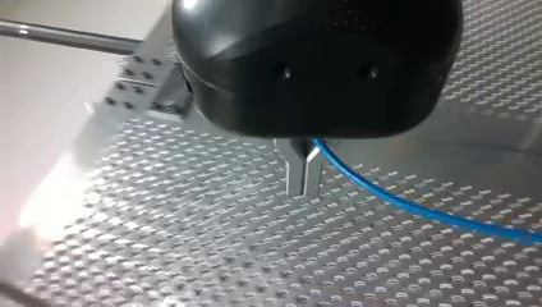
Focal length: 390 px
Is it the spot at pixel (148, 62) or the spot at pixel (504, 225) that's closer to the camera? spot at pixel (504, 225)
Is it the spot at pixel (145, 137) or the spot at pixel (312, 233) that's closer to the camera? spot at pixel (312, 233)
Is it the spot at pixel (105, 35) or the spot at pixel (283, 209) that's closer to the camera? spot at pixel (283, 209)
